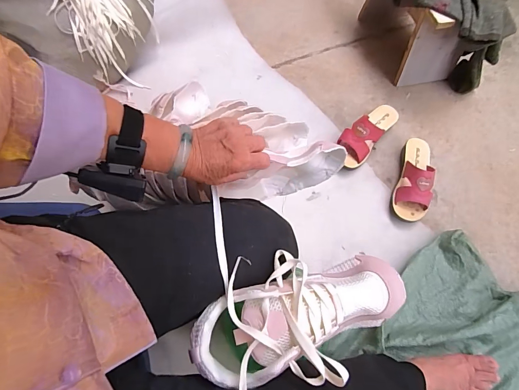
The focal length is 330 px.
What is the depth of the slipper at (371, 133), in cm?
85.1
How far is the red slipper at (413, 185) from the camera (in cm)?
79.3
